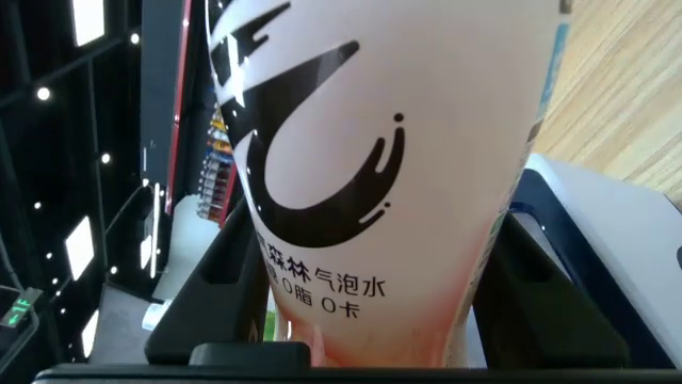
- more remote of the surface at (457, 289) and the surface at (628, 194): the surface at (628, 194)
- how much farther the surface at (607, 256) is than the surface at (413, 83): 1.9 in
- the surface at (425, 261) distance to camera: 2.7 in
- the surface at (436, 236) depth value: 2.6 in
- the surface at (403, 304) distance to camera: 2.9 in
